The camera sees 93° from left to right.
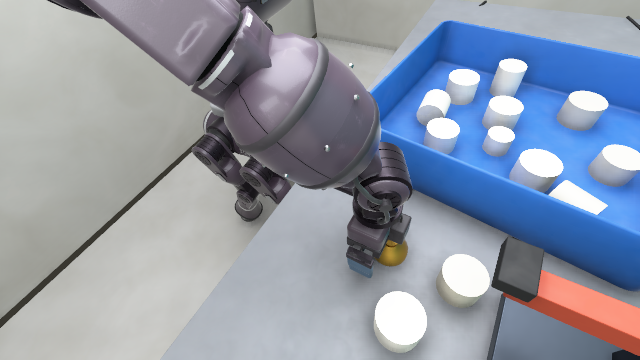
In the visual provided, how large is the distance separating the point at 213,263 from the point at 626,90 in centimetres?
145.7

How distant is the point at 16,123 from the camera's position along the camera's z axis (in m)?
1.14

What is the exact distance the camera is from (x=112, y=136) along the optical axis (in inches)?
57.41

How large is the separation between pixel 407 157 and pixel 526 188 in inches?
7.32

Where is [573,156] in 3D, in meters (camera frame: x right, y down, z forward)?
(0.504, -0.047, 0.607)

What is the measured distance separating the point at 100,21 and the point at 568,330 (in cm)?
172.8

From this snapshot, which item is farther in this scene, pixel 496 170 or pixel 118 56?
pixel 118 56

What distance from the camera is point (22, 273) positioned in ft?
4.35

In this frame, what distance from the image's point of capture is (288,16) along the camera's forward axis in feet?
7.44

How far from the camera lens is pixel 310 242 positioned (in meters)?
0.56

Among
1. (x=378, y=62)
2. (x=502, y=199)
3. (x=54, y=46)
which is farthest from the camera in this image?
(x=378, y=62)

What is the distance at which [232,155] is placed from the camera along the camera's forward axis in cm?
113.2

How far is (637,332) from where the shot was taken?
28.4cm

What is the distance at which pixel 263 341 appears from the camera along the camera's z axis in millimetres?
459

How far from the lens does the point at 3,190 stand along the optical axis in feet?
3.85

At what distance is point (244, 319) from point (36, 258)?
143.7cm

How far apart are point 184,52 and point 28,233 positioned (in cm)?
160.2

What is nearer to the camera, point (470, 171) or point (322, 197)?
point (470, 171)

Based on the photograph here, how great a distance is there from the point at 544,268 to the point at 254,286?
46.9 cm

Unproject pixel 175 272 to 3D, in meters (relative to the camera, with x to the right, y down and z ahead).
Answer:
(-0.646, 0.414, 1.365)

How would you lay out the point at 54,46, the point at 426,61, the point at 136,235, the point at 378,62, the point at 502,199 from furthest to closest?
the point at 378,62
the point at 136,235
the point at 54,46
the point at 426,61
the point at 502,199

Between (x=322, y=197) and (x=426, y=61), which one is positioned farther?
(x=426, y=61)

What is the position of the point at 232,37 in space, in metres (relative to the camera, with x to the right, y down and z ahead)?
(-0.064, -0.104, 0.222)
